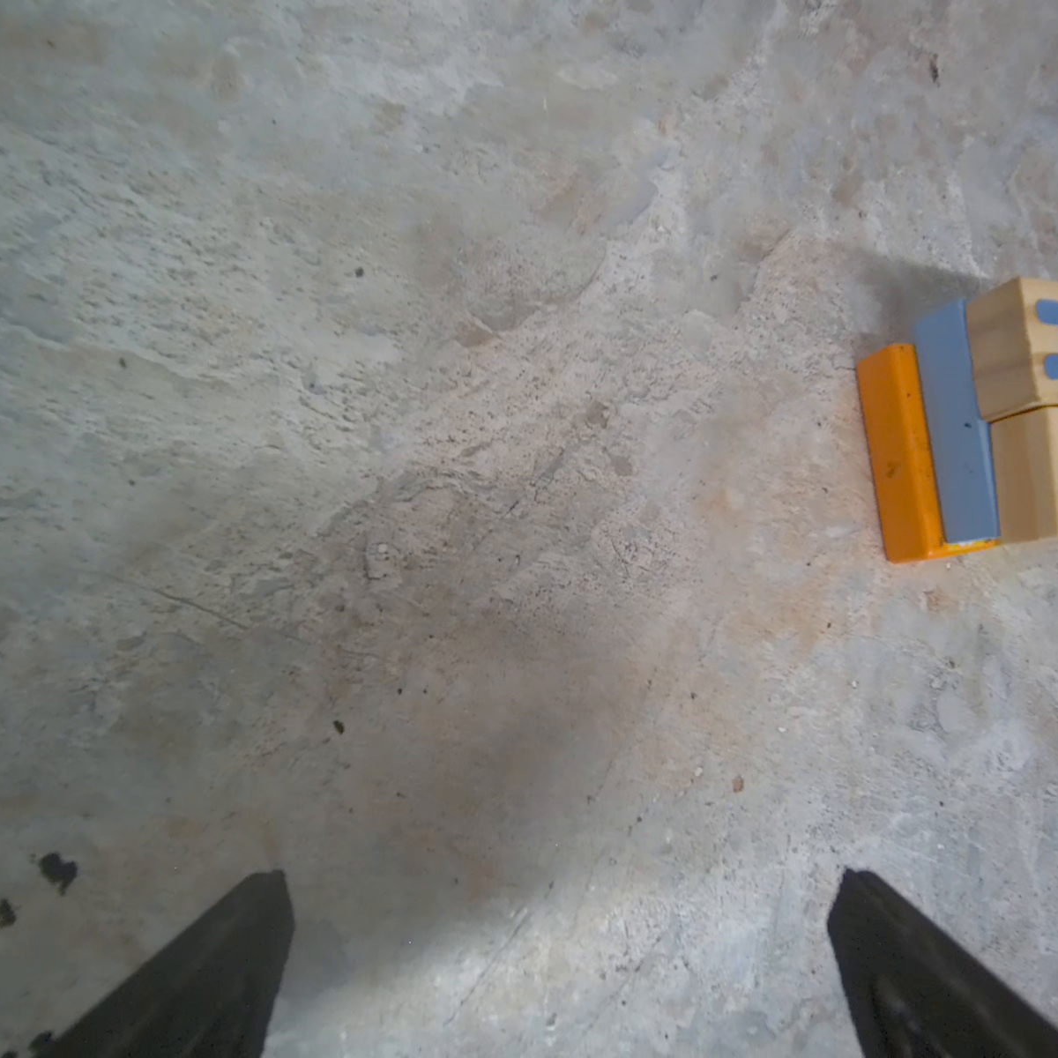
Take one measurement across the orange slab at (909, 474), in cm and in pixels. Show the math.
True size ≈ 5.9 cm
Edge pixels: (860, 361), (945, 557)
Apparent size = √((945 - 860)² + (557 - 361)²) = 214 px
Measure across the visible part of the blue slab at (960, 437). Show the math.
True size ≈ 6.0 cm
Edge pixels: (940, 309), (976, 540)
Apparent size = √((976 - 940)² + (540 - 309)²) = 234 px
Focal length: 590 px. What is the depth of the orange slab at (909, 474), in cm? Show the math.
Depth = focal length × true size / apparent size = 590 × 5.9 / 214 = 16.3 cm
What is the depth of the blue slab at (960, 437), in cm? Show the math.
Depth = focal length × true size / apparent size = 590 × 6.0 / 234 = 15.1 cm
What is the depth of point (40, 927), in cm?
10.2
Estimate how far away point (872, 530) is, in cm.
17.8
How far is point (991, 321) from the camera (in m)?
0.150
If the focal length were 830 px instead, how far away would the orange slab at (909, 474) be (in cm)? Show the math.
Depth = focal length × true size / apparent size = 830 × 5.9 / 214 = 22.9 cm
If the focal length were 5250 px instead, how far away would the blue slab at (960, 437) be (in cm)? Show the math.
Depth = focal length × true size / apparent size = 5250 × 6.0 / 234 = 134.6 cm
